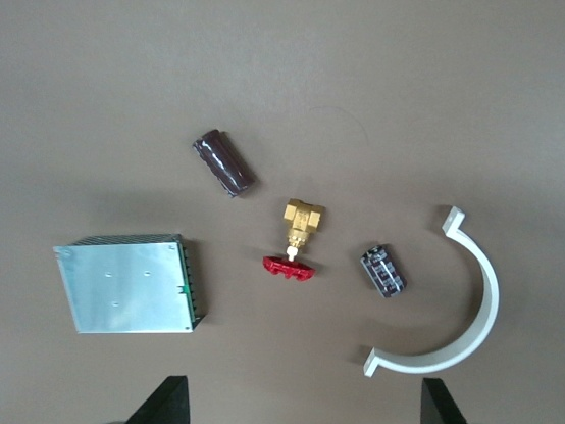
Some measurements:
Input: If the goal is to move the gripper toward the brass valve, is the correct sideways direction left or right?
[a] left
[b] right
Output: [a] left
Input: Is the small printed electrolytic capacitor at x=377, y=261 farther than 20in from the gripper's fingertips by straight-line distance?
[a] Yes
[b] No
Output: [b] No
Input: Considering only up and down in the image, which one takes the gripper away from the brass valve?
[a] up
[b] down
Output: [b] down
